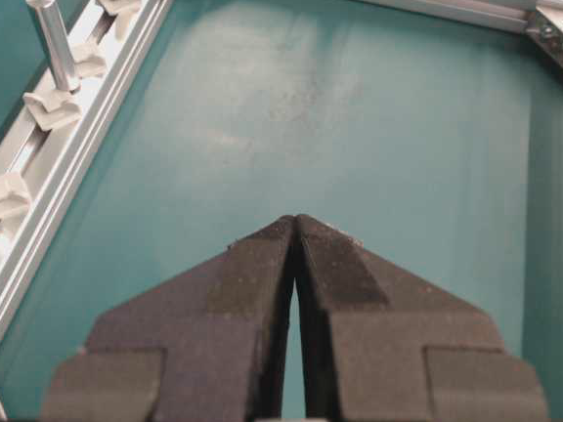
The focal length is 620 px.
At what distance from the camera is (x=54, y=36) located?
26.8 centimetres

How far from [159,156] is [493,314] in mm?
177

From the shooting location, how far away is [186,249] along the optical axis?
0.288m

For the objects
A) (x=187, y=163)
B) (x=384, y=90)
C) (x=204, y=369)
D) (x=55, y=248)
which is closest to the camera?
(x=204, y=369)

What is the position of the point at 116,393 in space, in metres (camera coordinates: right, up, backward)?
(-0.018, -0.020, -0.067)

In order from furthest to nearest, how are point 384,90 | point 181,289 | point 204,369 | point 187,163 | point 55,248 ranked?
point 384,90 → point 187,163 → point 55,248 → point 181,289 → point 204,369

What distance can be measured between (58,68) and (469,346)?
0.256 metres

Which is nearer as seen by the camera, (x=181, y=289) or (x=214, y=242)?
(x=181, y=289)

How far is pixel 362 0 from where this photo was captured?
0.387 m

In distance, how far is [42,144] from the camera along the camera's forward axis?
0.286 meters

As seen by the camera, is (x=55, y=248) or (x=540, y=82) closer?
(x=55, y=248)

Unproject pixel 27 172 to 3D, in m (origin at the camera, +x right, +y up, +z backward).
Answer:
(-0.112, 0.017, -0.274)

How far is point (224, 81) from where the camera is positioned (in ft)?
1.129

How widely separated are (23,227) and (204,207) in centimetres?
8.3

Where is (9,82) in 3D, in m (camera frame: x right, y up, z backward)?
(-0.148, 0.070, -0.335)

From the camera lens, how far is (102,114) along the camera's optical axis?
31.4cm

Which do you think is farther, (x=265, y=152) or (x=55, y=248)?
(x=265, y=152)

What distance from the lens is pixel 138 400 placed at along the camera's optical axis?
2.60 inches

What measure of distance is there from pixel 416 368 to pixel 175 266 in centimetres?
22.2

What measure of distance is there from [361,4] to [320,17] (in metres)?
0.029

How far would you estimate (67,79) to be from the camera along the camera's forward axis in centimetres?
28.9

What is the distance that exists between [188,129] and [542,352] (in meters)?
0.201

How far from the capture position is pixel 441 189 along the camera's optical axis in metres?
0.316
